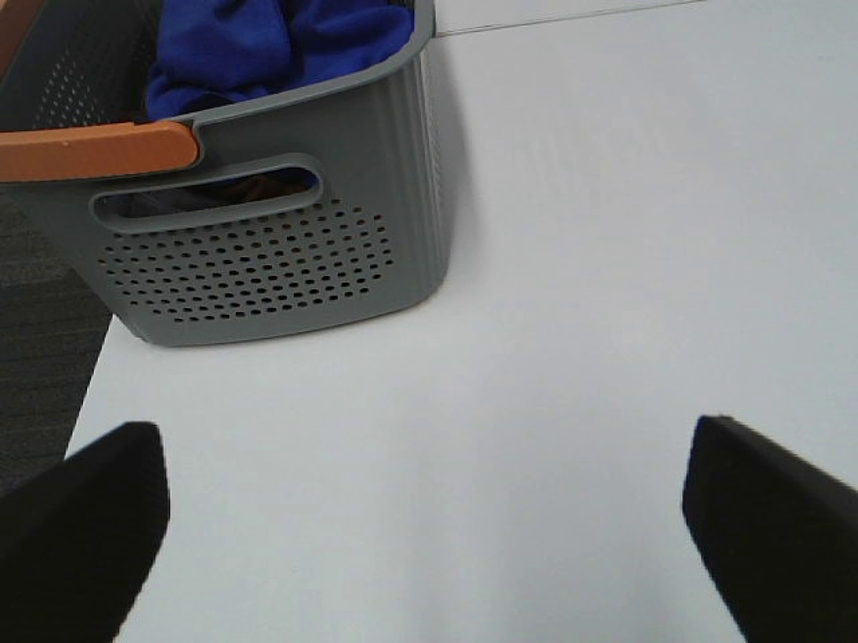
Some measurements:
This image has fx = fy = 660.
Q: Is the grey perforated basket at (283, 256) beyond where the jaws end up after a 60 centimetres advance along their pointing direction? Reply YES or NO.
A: NO
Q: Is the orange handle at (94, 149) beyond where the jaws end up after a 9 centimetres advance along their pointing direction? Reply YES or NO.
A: YES
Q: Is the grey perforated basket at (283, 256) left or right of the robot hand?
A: left
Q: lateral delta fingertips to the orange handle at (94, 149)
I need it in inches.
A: left 6.0 inches
